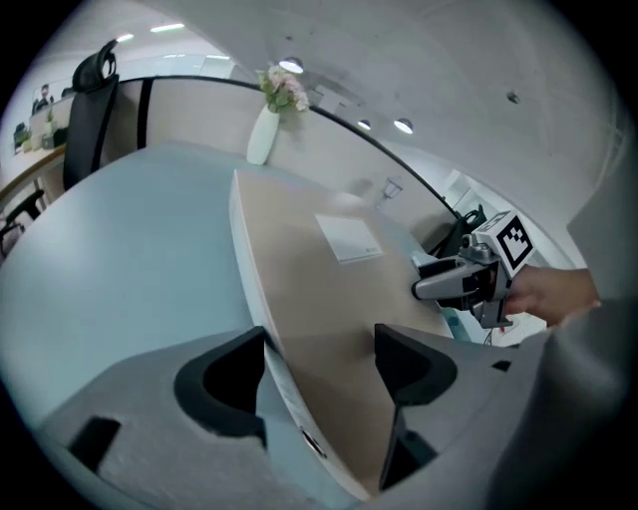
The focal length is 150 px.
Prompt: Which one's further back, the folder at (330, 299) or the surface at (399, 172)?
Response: The surface at (399, 172).

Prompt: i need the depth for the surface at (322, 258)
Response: Roughly 10.6 cm.

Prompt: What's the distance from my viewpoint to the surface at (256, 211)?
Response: Roughly 10.3 cm.

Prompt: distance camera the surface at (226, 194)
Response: Roughly 27.1 cm.

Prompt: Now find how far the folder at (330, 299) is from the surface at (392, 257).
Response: Roughly 8.9 cm.

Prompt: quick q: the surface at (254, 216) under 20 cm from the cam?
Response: Yes.

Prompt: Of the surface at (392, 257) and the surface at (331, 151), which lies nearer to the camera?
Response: The surface at (392, 257).

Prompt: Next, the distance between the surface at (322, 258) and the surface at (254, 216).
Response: Roughly 5.7 cm.

